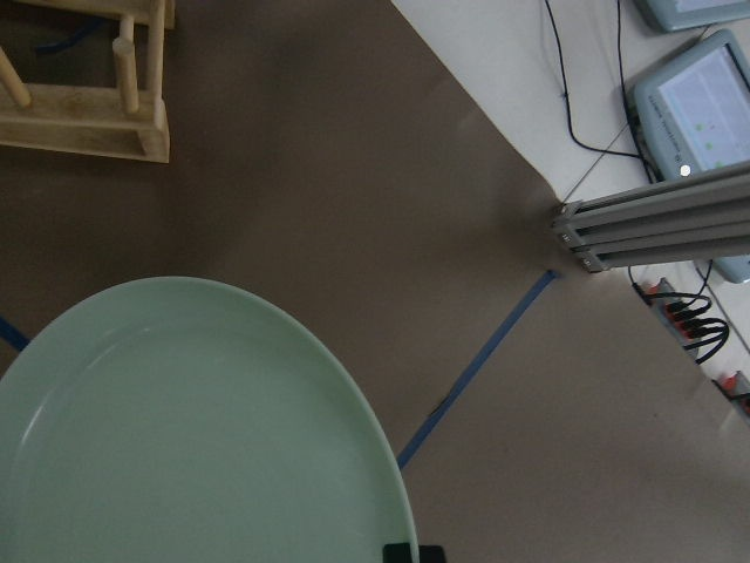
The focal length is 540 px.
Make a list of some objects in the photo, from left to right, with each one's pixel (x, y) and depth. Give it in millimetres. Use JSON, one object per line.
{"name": "blue tape strip", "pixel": [8, 332], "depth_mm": 360}
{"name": "blue tape strip", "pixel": [93, 24], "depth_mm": 388}
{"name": "wooden dish rack", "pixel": [127, 121], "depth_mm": 354}
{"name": "power strip", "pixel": [659, 306], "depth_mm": 642}
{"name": "gray tablet device", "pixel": [693, 112], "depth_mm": 728}

